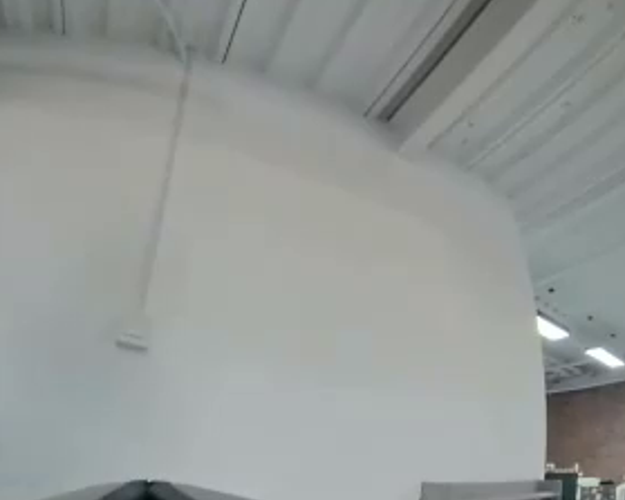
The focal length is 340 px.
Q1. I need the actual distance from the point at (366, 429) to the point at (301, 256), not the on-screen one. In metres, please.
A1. approximately 0.576m

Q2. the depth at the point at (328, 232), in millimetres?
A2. approximately 1269mm

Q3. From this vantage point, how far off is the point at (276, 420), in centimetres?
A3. approximately 86.6cm

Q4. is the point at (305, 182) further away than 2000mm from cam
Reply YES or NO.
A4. NO

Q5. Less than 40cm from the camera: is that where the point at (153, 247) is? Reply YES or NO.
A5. NO

